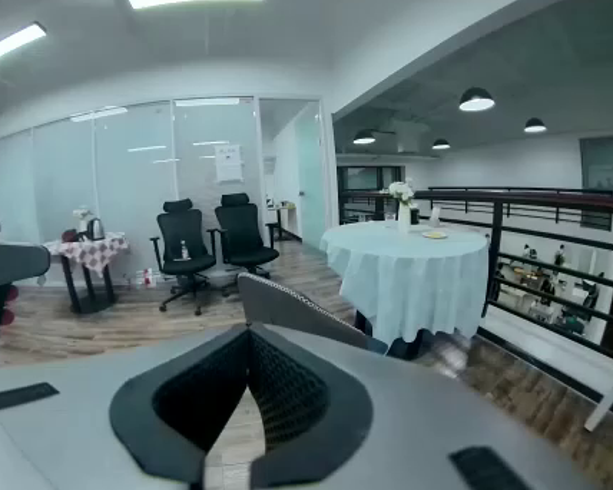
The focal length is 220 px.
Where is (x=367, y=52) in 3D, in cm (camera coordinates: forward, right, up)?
(192.6, 81.6, 210.2)

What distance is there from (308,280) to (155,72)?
10.956 ft

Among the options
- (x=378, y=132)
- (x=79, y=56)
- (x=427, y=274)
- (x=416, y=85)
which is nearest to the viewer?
(x=427, y=274)

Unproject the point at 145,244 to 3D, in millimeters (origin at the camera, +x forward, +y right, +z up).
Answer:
(2159, -1930, -40)

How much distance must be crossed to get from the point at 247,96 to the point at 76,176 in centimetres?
251.4

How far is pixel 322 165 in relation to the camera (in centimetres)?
296.6

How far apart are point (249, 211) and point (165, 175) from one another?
1.15m

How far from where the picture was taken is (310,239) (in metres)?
3.78

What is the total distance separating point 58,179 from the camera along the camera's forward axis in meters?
1.52

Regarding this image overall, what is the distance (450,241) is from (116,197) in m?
3.21

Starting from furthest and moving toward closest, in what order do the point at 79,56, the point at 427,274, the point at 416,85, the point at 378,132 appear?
the point at 378,132
the point at 416,85
the point at 79,56
the point at 427,274

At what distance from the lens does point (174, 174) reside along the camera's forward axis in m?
2.18

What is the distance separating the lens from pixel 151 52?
167.7 centimetres

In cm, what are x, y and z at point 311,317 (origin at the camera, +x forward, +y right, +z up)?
(50.9, 1.5, -16.9)

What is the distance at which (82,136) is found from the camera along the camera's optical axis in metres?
1.57

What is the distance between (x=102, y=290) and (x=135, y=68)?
2.99 m

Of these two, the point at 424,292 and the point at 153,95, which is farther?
the point at 153,95

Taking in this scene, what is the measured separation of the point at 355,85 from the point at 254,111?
4.366 feet

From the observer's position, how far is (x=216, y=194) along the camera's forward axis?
243.5cm

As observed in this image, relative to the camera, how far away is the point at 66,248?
1.19 m

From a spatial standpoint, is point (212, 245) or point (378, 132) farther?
point (378, 132)

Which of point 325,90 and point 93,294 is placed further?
point 325,90

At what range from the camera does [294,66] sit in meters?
2.48
